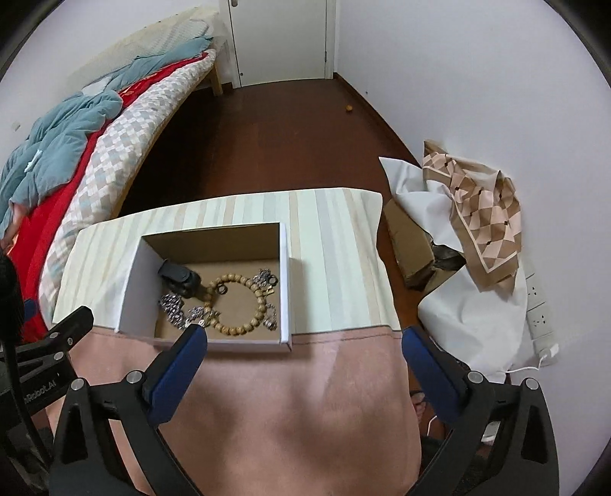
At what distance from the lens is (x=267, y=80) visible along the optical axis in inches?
67.06

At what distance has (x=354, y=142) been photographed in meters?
1.166

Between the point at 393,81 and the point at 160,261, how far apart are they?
132.3 cm

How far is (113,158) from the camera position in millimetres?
447

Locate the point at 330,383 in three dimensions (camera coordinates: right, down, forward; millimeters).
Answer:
(29, 131, 223)

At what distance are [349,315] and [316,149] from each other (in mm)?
1073

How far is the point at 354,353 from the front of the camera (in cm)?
23.8

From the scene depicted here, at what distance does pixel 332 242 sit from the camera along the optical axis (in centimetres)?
30.8

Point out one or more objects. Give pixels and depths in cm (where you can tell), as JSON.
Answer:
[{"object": "wooden bead bracelet", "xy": [248, 301]}, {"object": "black case", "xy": [180, 277], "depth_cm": 22.6}, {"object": "open white cardboard box", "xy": [285, 282], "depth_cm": 20.3}, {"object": "silver chain", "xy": [174, 309]}, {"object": "power strip", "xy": [540, 317]}, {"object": "patterned cloth", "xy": [481, 214], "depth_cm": 50.7}]

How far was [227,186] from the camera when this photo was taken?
1.002 m

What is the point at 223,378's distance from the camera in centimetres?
22.5

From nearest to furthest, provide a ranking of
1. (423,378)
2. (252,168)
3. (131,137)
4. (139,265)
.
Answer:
(423,378) → (139,265) → (131,137) → (252,168)

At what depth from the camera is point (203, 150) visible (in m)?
1.165

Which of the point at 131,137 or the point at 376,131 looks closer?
the point at 131,137

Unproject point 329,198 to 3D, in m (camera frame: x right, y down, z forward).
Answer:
(0.039, -0.092, 0.348)

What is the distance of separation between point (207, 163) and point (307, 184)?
56.1cm

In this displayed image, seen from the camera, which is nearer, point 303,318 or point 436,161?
point 303,318

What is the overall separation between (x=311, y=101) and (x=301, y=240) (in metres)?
1.606
